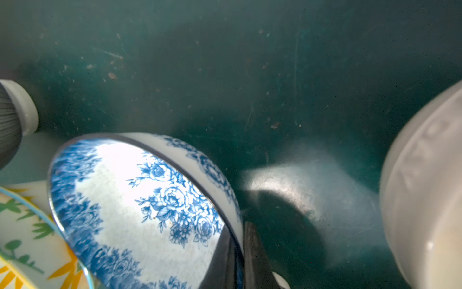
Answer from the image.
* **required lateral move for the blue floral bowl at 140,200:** left
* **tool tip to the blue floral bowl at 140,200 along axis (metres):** 0.029
